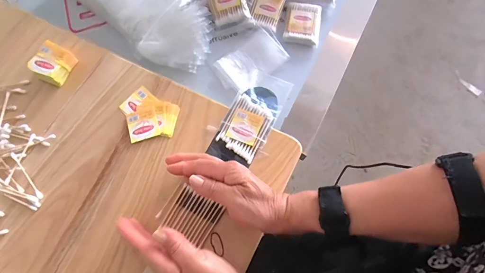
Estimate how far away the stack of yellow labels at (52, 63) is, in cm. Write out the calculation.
Edge pixels: (31, 58), (65, 80)
Actual size ≈ 5.9 cm
Size in pixels = sqrt((65 - 31)^2 + (80 - 58)^2) = 40 px
Focal length ≈ 310 px
Depth = focal length * actual size / size in pixels = 310 * 5.9 / 40 = 45.7 cm
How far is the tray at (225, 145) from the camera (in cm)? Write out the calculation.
Edge pixels: (269, 89), (183, 234)
Actual size ≈ 22.0 cm
Size in pixels = sqrt((269 - 183)^2 + (234 - 89)^2) = 169 px
Depth = focal length * actual size / size in pixels = 310 * 22.0 / 169 = 40.4 cm
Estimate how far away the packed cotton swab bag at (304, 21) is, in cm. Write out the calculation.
Edge pixels: (305, 3), (300, 44)
Actual size ≈ 7.0 cm
Size in pixels = sqrt((305 - 300)^2 + (44 - 3)^2) = 41 px
Depth = focal length * actual size / size in pixels = 310 * 7.0 / 41 = 52.9 cm
